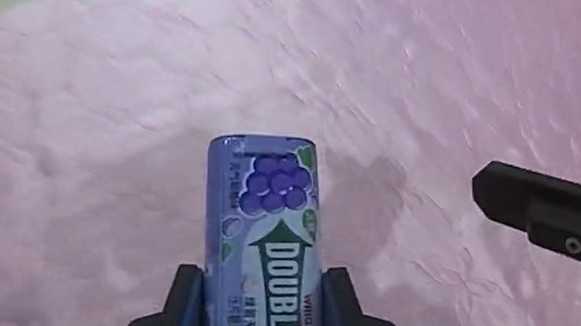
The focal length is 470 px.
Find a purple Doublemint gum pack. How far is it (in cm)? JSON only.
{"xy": [263, 293], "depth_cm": 10.7}
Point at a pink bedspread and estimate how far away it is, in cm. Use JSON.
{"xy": [328, 40], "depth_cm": 38.3}
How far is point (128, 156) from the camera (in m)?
0.304
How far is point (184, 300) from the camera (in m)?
0.102
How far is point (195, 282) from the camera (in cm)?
11.3
